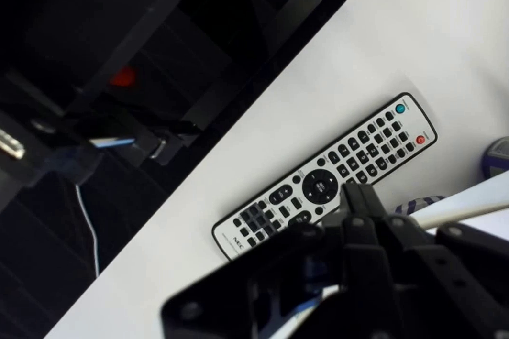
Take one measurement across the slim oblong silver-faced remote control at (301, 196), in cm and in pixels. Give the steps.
Physical size ≈ 21.2 cm
Opposite edges: (222, 251), (424, 113)
Size in the image = √((424 − 222)² + (251 − 113)²) = 245 px
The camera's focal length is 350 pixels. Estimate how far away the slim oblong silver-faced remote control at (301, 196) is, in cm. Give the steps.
Distance from the camera = focal length × physical size / size in the image = 350 × 21.2 / 245 = 30.3 cm
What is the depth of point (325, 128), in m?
0.307
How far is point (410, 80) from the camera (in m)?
0.303
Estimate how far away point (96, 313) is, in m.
0.329
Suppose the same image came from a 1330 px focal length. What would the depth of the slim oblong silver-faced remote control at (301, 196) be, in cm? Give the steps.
Distance from the camera = focal length × physical size / size in the image = 1330 × 21.2 / 245 = 115.1 cm
